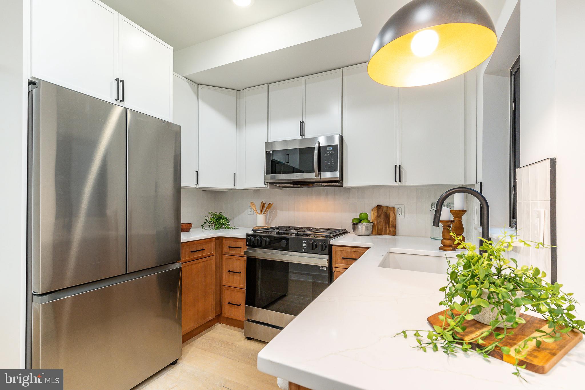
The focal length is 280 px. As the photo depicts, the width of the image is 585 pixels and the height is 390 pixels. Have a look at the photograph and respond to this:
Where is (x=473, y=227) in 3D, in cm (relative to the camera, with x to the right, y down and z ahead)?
(138, 25, 214)

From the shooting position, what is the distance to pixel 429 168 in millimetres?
2258

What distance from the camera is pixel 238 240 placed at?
2652mm

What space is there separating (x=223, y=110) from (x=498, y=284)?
9.47 ft

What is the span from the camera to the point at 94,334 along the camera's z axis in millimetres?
1536

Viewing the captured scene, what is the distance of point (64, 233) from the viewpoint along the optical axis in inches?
55.2

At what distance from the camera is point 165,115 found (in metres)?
2.08

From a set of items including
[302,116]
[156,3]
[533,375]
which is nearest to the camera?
[533,375]

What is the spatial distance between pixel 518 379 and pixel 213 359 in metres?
2.20

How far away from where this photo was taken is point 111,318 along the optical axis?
1618 mm

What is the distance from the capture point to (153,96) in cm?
199

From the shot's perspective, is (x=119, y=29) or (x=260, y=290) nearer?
(x=119, y=29)

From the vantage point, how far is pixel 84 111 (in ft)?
4.91

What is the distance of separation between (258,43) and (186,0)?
0.60 m

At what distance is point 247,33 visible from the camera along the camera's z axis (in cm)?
241

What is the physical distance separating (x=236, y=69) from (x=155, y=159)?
1.21 meters

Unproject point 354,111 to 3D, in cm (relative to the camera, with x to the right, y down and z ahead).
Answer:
(56, -75, 251)

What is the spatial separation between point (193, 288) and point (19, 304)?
3.97 feet

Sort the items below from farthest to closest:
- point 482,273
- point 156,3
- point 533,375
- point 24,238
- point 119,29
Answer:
point 156,3, point 119,29, point 24,238, point 482,273, point 533,375

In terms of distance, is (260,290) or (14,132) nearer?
(14,132)

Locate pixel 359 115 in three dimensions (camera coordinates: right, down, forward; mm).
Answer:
(595, -707, 2496)

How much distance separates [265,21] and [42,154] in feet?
6.16

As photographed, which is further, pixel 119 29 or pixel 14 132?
pixel 119 29
